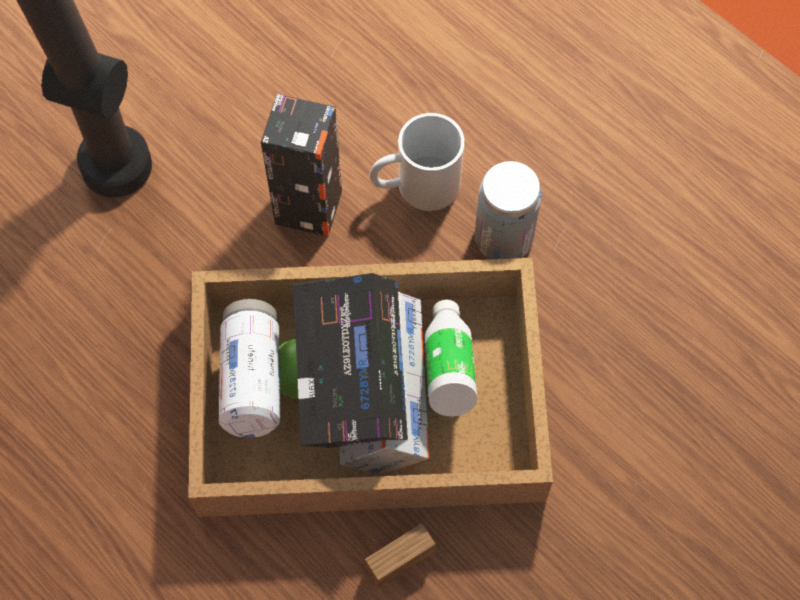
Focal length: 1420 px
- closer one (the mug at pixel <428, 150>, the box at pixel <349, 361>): the box
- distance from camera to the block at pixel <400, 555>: 1.49 m
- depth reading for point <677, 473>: 1.57 m
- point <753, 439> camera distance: 1.58 m
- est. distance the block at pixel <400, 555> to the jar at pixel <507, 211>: 0.39 m
